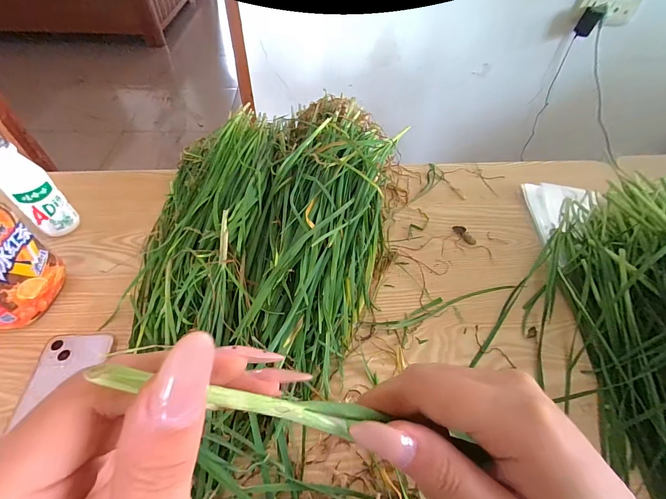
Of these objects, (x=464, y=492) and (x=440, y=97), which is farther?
(x=440, y=97)

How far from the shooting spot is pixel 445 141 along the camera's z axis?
3.768 feet

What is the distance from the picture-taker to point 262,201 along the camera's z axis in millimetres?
452

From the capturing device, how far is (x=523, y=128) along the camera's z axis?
115.8cm

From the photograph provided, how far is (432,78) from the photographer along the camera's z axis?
0.997 metres

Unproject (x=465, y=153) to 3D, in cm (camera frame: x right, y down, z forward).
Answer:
(50.4, -36.5, 120.2)

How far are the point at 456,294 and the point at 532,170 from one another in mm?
361

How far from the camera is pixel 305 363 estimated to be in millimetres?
359

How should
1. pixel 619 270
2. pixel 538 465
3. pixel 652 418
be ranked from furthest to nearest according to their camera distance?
pixel 619 270, pixel 652 418, pixel 538 465

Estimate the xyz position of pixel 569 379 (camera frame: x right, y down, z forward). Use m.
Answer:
(0.285, 0.156, 0.384)

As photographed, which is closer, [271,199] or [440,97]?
[271,199]

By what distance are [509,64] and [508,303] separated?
0.922 meters

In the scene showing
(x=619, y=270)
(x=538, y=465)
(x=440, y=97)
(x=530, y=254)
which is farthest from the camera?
(x=440, y=97)

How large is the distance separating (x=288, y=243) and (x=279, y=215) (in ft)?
0.211

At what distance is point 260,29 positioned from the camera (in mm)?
899

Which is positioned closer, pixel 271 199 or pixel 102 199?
pixel 271 199

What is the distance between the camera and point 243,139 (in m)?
0.527

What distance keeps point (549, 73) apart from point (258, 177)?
107.6cm

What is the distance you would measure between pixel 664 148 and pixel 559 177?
1314 millimetres

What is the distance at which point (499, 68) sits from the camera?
3.309 ft

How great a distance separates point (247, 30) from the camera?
0.887m

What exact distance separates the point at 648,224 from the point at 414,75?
77.9 centimetres

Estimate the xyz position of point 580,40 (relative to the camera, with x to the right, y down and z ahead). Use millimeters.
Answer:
(724, -612, 911)
